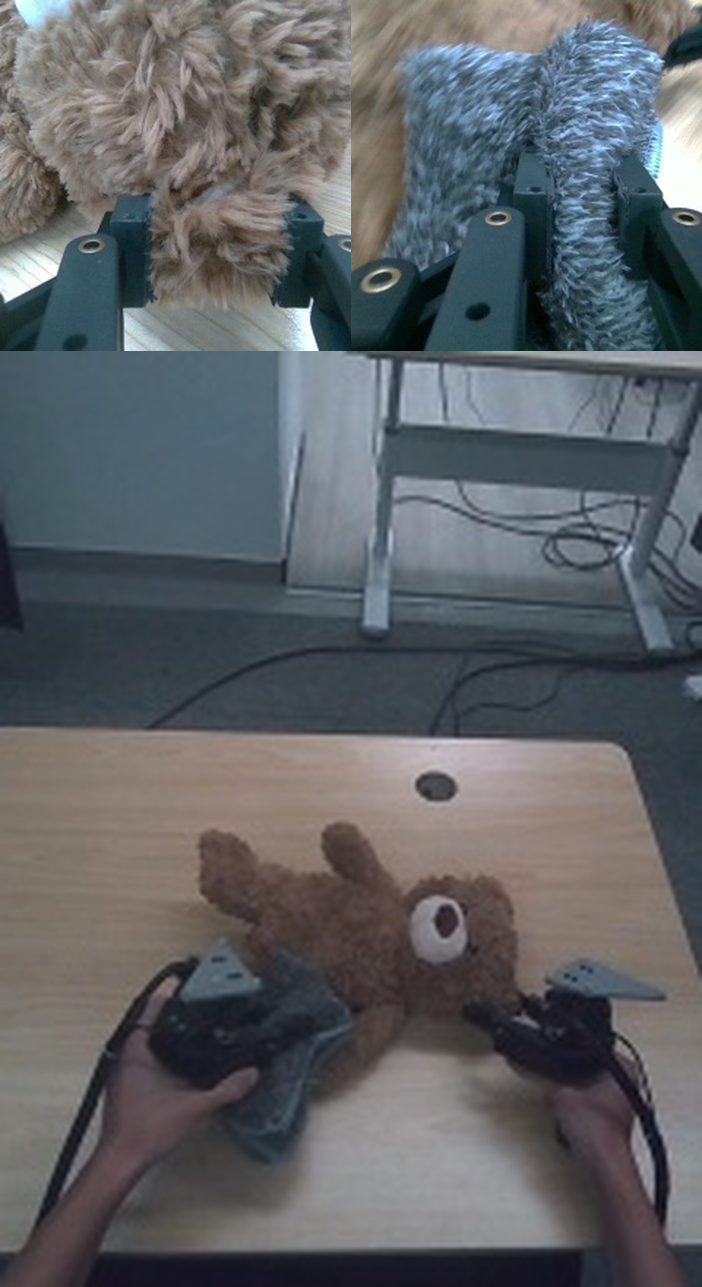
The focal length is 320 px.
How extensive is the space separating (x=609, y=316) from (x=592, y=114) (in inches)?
2.18

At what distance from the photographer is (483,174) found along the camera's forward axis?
0.330 feet

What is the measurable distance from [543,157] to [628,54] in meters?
0.043

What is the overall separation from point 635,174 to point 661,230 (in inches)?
0.81

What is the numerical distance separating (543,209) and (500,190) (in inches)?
0.88

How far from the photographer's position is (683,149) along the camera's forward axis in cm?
22.9

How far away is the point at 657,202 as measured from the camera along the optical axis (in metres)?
0.078

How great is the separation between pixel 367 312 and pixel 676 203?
19.3 centimetres

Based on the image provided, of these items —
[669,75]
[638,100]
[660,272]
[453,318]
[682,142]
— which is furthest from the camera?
[669,75]

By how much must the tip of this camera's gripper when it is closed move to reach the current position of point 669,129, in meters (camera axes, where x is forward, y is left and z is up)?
(0.133, -0.098, 0.032)

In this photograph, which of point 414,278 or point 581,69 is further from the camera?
point 581,69

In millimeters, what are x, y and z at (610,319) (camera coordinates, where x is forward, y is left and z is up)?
(76, -21, -35)

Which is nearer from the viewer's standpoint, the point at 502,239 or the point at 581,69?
the point at 502,239

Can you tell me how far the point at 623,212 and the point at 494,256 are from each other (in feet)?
0.119

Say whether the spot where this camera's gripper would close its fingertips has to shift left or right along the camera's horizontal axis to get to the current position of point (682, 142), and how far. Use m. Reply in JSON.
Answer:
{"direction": "right", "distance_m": 0.105}

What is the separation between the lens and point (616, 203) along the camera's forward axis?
0.086m

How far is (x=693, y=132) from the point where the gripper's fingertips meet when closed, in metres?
0.181

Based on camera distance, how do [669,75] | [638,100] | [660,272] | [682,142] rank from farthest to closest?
1. [669,75]
2. [682,142]
3. [638,100]
4. [660,272]

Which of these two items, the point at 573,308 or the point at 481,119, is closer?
the point at 573,308

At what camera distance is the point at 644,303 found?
78 mm

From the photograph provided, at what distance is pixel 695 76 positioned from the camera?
0.280 meters

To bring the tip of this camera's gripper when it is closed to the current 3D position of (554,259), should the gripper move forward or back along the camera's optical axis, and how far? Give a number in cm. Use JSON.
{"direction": "back", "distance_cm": 2.4}

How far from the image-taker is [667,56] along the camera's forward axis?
0.718 ft

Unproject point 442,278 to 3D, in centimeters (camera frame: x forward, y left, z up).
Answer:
(7.2, 1.8, -2.3)

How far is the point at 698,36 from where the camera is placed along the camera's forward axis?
20.7 centimetres

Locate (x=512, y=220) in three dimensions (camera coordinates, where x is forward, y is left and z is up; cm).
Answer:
(7.5, 0.3, -1.0)

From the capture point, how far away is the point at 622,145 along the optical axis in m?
0.093
